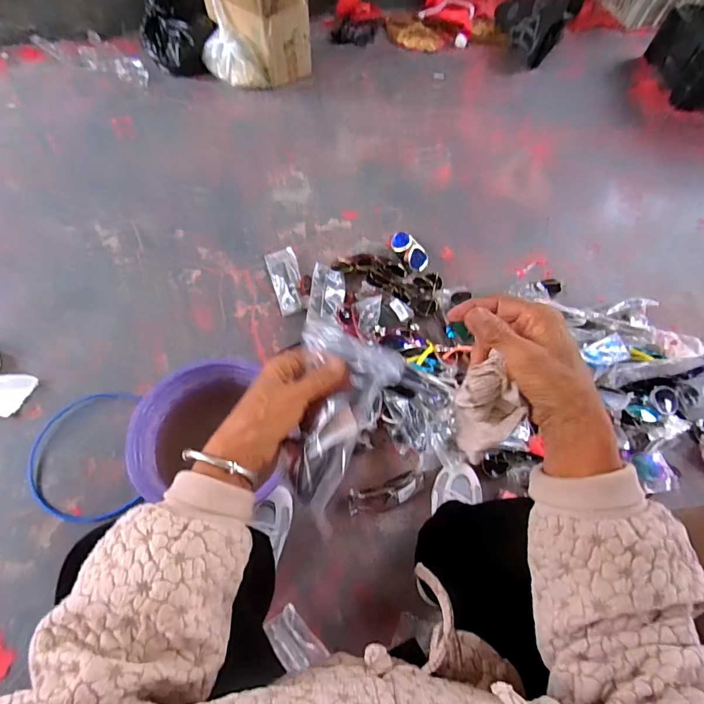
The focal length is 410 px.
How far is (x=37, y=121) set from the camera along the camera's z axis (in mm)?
1266

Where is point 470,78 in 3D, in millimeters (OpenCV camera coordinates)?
(445, -1028, 1524)

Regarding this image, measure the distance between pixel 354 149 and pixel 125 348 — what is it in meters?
0.912

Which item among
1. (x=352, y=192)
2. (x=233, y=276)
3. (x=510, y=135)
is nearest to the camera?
(x=233, y=276)

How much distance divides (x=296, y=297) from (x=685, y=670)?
0.872 m

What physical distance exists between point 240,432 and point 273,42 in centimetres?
145.7

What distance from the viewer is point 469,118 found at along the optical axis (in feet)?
4.618

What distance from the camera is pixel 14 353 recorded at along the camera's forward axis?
0.875 meters

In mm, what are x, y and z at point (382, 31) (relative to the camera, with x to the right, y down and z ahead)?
(123, -1284, 1624)

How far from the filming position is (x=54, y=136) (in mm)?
1239

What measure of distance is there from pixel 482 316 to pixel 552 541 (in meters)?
0.170

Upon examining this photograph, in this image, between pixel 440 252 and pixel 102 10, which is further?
pixel 102 10

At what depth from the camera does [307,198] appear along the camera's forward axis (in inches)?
45.94

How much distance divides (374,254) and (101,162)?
2.820 feet

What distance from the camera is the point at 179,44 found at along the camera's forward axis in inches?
54.32

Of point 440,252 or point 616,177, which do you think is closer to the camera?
point 440,252

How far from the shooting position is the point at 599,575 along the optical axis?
266 mm

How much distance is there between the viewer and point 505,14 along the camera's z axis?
1691 mm

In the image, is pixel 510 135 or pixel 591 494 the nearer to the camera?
pixel 591 494

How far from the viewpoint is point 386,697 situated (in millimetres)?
229

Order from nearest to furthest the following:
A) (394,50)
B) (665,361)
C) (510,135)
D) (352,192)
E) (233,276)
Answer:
(665,361) → (233,276) → (352,192) → (510,135) → (394,50)

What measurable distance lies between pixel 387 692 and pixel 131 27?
6.775 feet

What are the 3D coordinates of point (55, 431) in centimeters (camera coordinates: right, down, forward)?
(-57.8, 15.5, 78.9)
